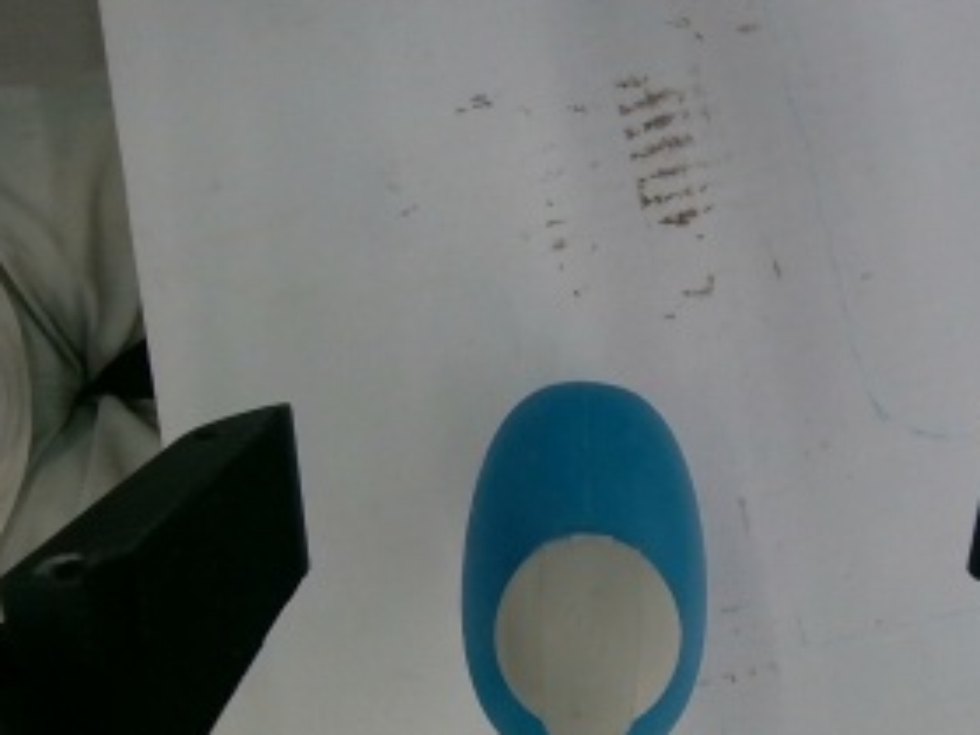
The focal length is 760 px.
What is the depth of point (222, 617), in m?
0.079
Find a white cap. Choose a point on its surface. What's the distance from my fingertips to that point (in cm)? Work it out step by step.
Where the fingertips would meet: pixel (625, 439), depth ≈ 11.2 cm
White cap: pixel (589, 642), depth ≈ 12.4 cm
Forward = object depth − fingertip depth = 12.4 − 11.2 = 1.2 cm
Right of the fingertips ≈ -0.5 cm
Down from the fingertips ≈ 3.4 cm
Total distance = √(forward² + right² + down²) = √(1.2² + (-0.5)² + 3.4²) = 3.6 cm
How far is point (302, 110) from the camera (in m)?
0.340
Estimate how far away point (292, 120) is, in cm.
34.0
